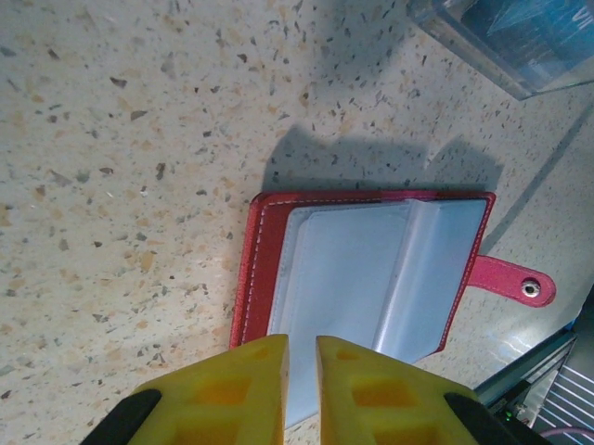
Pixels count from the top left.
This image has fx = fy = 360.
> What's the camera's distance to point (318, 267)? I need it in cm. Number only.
12.6
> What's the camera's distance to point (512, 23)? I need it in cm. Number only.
13.2
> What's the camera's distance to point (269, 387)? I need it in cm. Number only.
6.4
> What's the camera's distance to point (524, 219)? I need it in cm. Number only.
25.9
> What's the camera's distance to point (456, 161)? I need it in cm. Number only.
17.3
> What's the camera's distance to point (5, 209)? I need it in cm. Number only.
7.3
